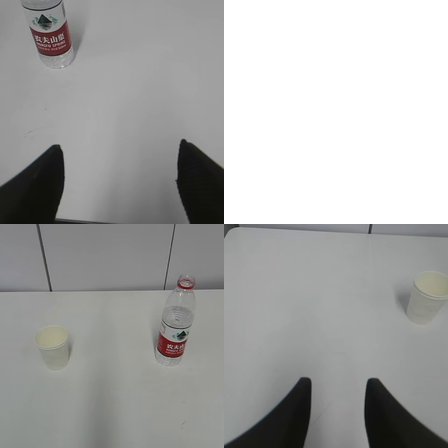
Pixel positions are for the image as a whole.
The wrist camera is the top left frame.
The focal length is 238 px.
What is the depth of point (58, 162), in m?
0.110
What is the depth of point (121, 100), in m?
0.422
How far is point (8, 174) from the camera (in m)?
0.344
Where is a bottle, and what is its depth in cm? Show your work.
Pixel: (50, 35)
Endpoints: (32, 36), (68, 28)
Size in the image = sqrt((68 - 32)^2 + (36 - 28)^2) = 37 px
True size: about 6.0 cm
Depth = focal length * true size / size in the image = 238 * 6.0 / 37 = 38.6 cm
